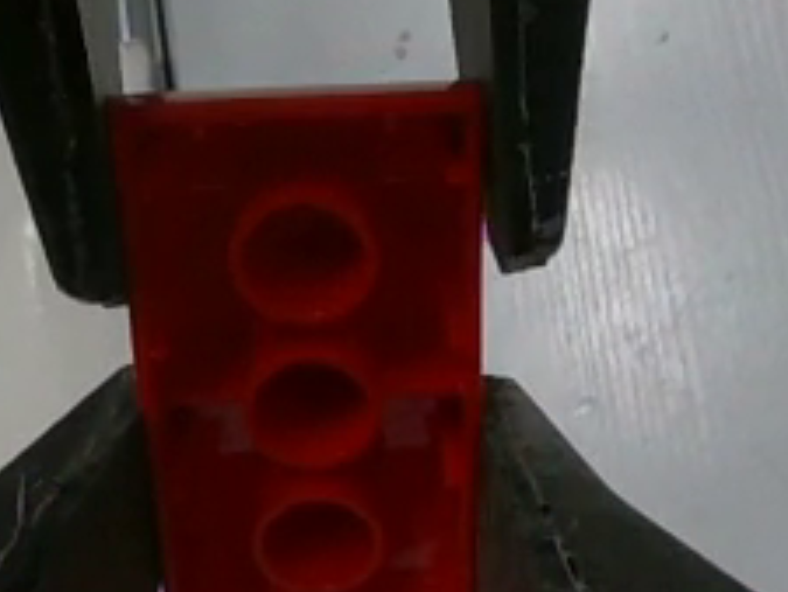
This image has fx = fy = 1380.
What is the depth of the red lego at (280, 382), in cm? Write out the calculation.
Real span ≈ 3.1 cm
Edge pixels: (137, 388), (477, 375)
Span in pixels = sqrt((477 - 137)^2 + (388 - 375)^2) = 340 px
Depth = focal length * real span / span in pixels = 1380 * 3.1 / 340 = 12.6 cm
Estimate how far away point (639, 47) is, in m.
0.402
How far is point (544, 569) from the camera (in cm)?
9.1
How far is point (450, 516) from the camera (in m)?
0.134
